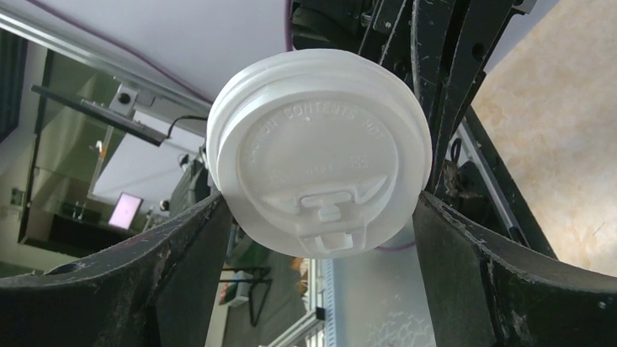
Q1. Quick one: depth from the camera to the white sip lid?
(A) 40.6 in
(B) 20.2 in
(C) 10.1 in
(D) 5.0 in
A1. D

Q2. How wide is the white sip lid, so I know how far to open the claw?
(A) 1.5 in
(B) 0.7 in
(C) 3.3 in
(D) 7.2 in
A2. C

